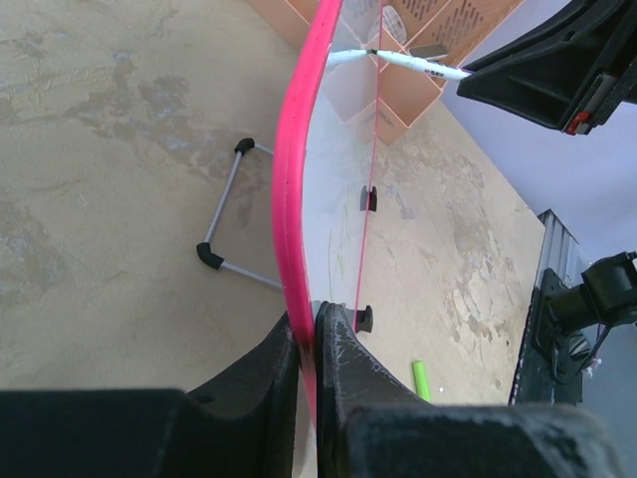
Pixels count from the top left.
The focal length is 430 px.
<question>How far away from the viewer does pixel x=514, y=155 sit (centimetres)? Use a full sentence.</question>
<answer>Pixel x=514, y=155 lies at roughly 85.0 centimetres from the camera.</answer>
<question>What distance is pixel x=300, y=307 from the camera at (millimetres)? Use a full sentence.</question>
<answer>Pixel x=300, y=307 sits 112 millimetres from the camera.</answer>
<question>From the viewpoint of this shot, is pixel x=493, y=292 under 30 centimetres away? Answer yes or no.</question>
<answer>no</answer>
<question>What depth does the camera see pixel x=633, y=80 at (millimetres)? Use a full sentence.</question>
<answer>Looking through the camera, pixel x=633, y=80 is about 262 millimetres away.</answer>
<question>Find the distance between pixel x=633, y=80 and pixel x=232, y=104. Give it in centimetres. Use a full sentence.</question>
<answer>The estimated distance from pixel x=232, y=104 to pixel x=633, y=80 is 36.1 centimetres.</answer>
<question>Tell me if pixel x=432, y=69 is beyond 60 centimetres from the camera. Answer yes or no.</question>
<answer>no</answer>
